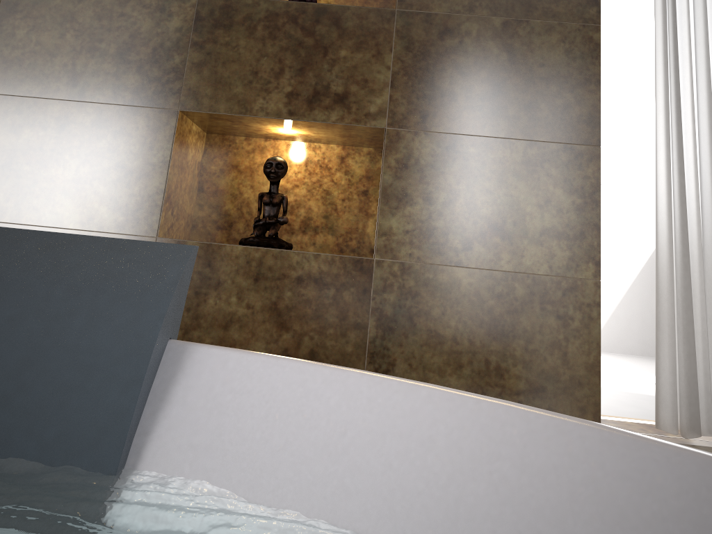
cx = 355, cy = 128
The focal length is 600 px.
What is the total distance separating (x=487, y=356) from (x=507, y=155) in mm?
524

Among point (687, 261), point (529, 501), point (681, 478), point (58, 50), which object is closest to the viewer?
point (681, 478)

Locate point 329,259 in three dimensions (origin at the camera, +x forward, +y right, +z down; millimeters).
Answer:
(1589, -69, 344)

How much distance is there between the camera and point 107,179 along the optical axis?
166cm

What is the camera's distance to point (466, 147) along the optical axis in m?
1.65

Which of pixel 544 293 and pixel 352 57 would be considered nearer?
pixel 544 293

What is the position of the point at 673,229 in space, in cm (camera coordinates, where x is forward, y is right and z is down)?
(156, 83, 26)

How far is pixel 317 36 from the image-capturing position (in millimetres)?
1739

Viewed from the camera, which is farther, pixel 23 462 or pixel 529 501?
pixel 23 462

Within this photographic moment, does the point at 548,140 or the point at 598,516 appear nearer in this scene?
the point at 598,516

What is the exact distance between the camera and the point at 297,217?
1.90m

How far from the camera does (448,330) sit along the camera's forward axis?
5.05 ft

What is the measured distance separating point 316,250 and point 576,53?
972 millimetres

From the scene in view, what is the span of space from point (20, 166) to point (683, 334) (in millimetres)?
1781

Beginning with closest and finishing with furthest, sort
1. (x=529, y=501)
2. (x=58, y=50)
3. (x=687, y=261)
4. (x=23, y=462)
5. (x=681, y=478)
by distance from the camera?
(x=681, y=478), (x=529, y=501), (x=23, y=462), (x=687, y=261), (x=58, y=50)

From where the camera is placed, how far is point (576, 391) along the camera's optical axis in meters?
1.50

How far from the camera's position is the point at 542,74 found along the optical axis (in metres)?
1.69

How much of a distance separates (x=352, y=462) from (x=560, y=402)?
1094 mm

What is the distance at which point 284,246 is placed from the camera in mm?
1637

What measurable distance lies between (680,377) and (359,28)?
121cm

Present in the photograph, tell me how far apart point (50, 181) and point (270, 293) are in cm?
69

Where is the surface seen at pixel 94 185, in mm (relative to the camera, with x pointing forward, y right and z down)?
(1652, -720, 155)

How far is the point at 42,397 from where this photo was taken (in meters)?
0.69
